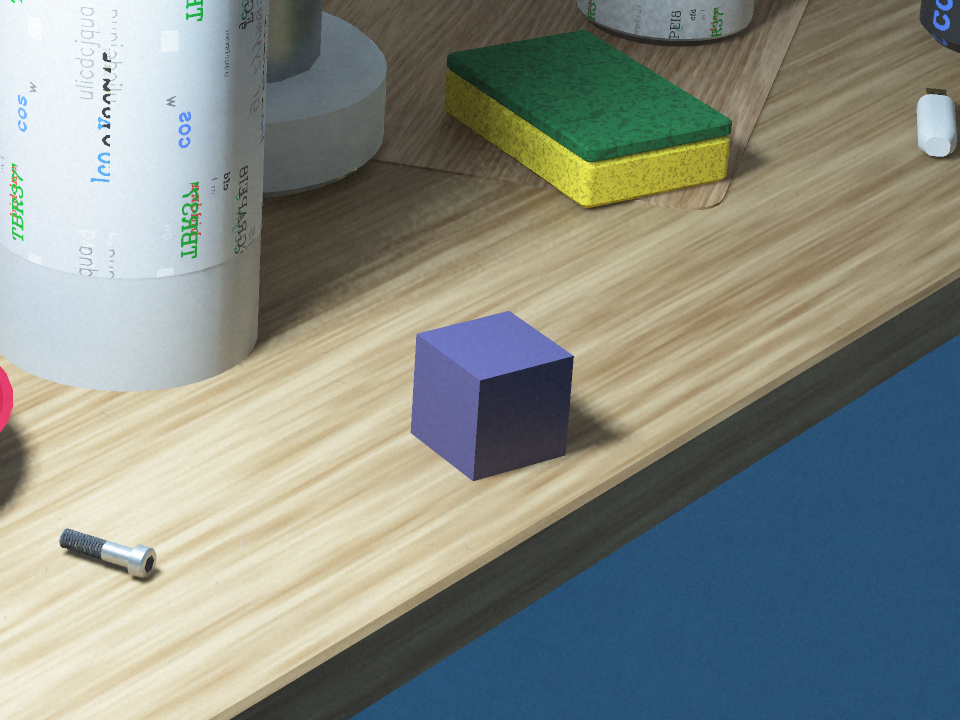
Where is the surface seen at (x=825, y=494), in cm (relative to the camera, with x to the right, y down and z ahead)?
(31.3, 12.2, 292.3)

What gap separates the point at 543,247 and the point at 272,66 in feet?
0.39

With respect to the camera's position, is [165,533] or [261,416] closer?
[165,533]

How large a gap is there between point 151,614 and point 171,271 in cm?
14.2

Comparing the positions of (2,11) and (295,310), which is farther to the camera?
(295,310)

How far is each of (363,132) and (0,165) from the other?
19.8 centimetres

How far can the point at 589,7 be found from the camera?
4.344 feet

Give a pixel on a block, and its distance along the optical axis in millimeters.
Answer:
(491,395), 975 millimeters

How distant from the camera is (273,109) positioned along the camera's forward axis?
1.14 meters

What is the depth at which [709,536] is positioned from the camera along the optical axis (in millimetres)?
2842

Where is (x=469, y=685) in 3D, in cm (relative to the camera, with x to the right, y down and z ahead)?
(-0.8, 26.3, 260.4)

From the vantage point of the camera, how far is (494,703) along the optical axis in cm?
258.3

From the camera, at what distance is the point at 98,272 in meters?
1.00

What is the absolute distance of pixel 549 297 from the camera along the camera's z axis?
43.44 inches

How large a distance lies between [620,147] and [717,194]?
47mm

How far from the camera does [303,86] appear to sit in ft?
3.82

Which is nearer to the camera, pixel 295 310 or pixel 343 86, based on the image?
pixel 295 310

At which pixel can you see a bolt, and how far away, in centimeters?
(111, 552), 92.3 centimeters

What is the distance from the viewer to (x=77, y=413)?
1.01 m
